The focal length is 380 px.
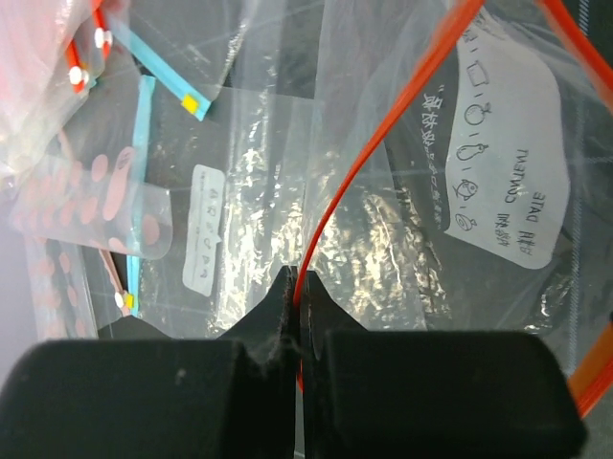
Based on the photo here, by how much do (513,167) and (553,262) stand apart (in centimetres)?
5.2

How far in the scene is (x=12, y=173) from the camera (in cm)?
43.9

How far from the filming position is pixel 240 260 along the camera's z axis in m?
0.294

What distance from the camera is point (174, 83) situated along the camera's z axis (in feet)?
0.960

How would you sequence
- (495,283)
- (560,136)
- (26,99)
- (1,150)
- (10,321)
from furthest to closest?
1. (10,321)
2. (1,150)
3. (26,99)
4. (495,283)
5. (560,136)

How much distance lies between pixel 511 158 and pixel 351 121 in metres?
0.092

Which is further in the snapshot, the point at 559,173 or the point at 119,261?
the point at 119,261

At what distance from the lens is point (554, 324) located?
19.2cm

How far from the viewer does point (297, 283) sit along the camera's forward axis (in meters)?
0.128

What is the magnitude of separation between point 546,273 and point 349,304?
11.6 centimetres

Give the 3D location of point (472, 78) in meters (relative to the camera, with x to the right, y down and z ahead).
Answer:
(0.085, -0.079, 0.192)

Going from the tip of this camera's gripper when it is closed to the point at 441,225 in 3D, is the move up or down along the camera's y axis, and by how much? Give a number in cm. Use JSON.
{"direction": "up", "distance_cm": 2.2}

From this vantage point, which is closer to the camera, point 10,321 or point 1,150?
point 1,150

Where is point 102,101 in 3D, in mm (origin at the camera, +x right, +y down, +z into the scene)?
(-191, -121, 347)

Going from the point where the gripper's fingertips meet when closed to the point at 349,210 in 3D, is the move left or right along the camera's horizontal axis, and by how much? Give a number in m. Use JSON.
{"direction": "right", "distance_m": 0.030}

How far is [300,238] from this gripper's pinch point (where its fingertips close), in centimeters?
11.4

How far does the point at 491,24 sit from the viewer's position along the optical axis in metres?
0.185

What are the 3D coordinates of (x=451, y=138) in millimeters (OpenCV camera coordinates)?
(77, -50, 201)

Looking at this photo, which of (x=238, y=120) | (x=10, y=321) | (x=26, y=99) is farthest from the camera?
(x=10, y=321)

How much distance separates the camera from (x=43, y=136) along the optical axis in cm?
40.2

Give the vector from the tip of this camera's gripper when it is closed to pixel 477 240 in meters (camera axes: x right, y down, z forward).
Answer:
(0.096, -0.013, 0.055)

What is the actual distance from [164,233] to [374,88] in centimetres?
20.1

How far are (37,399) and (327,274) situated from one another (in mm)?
230

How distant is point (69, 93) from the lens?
0.355m

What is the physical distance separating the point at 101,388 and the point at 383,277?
0.216 m

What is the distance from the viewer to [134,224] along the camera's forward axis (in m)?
0.301

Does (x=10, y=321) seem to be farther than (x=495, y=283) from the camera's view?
Yes
